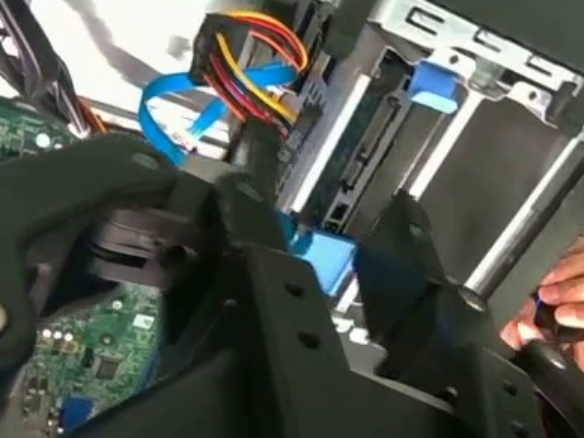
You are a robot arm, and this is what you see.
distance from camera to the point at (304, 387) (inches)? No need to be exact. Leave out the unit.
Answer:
3
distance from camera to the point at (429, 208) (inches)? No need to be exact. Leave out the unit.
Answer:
13
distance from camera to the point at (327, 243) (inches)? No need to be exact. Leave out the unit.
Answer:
9
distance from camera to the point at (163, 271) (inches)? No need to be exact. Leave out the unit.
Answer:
5
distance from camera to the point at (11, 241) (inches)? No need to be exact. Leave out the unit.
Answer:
3
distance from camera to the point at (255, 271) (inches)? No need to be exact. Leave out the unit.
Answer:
4
